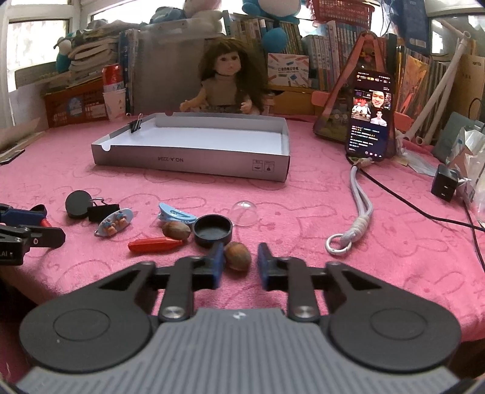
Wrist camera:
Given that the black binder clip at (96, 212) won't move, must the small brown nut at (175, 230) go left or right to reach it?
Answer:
left
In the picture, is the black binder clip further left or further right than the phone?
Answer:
left
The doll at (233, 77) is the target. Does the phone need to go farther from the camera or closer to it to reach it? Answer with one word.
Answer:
farther
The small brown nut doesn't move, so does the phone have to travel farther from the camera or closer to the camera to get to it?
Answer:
closer
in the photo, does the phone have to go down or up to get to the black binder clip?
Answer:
down
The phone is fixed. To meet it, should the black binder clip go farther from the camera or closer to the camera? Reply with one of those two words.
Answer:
farther
